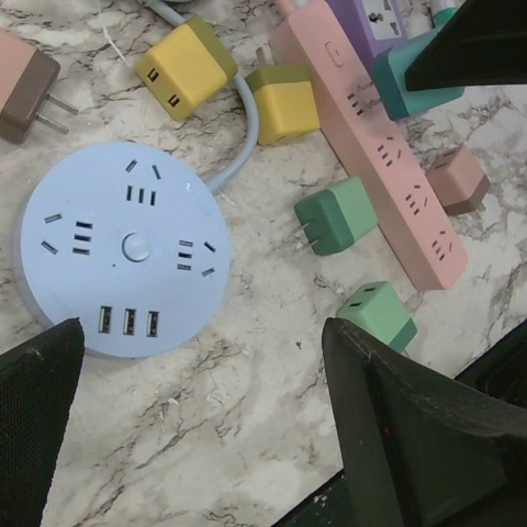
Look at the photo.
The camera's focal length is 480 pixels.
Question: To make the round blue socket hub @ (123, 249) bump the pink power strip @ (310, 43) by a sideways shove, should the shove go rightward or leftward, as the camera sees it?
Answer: Rightward.

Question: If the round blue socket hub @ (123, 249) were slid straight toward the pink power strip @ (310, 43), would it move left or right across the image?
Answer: Right.

